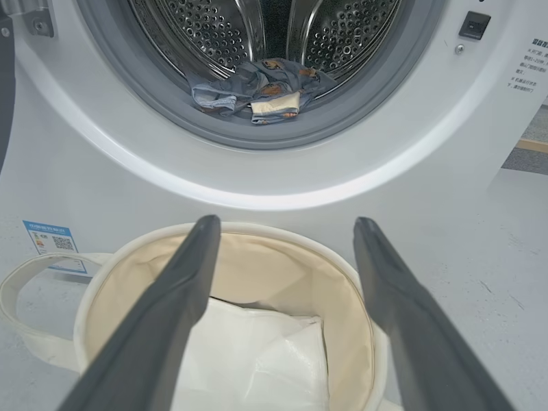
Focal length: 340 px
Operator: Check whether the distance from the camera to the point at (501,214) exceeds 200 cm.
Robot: no
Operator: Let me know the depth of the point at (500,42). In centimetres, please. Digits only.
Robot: 29
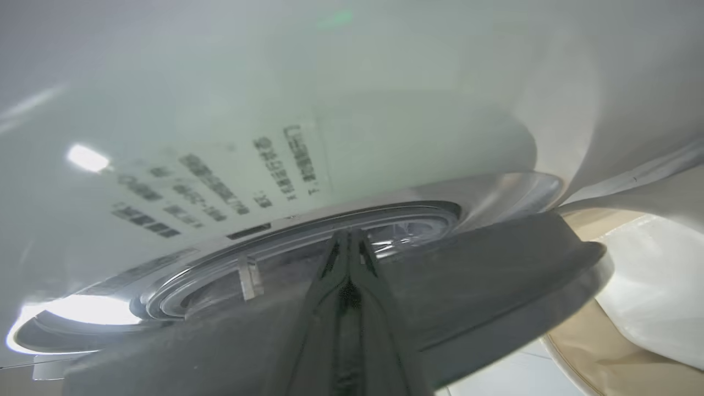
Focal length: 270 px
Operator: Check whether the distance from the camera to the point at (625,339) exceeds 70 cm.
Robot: no
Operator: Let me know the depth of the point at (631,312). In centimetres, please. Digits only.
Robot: 35
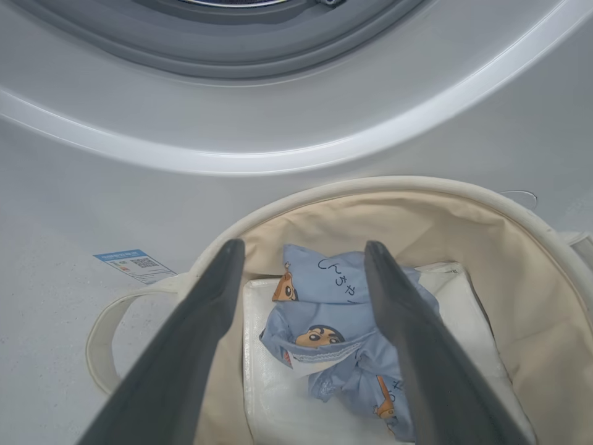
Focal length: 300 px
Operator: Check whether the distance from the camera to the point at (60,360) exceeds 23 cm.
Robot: yes
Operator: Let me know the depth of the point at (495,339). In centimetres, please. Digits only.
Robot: 27
